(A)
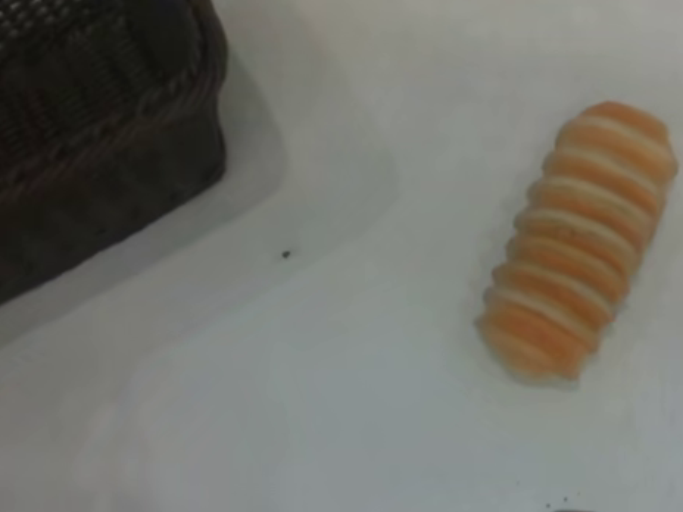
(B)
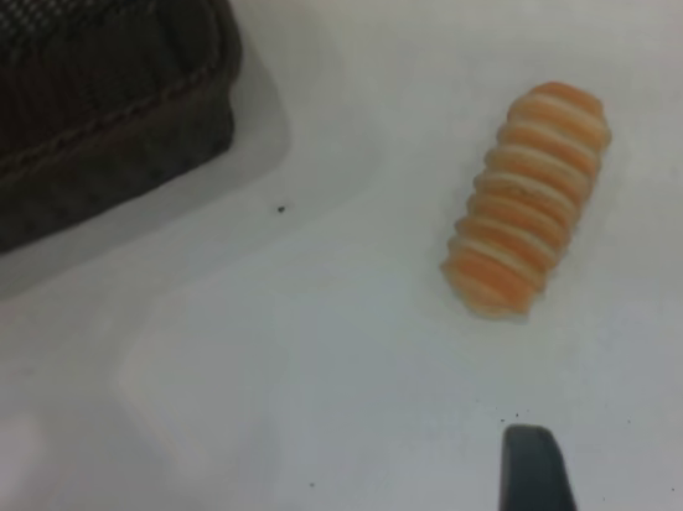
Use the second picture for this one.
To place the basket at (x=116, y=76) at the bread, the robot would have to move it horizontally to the right in the image.
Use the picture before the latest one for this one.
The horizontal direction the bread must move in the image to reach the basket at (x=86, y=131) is left.
